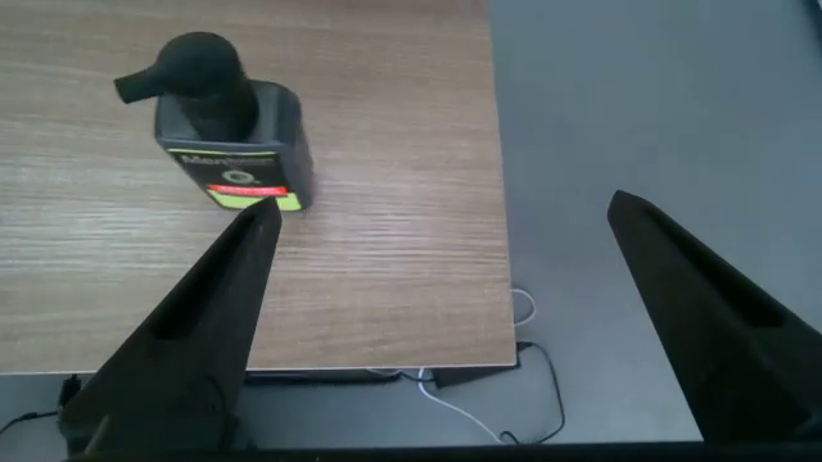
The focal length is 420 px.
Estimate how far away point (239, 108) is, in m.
0.189
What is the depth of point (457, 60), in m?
0.350
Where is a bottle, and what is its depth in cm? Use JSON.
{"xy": [229, 134], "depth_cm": 19.5}
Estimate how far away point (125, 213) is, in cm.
27.3
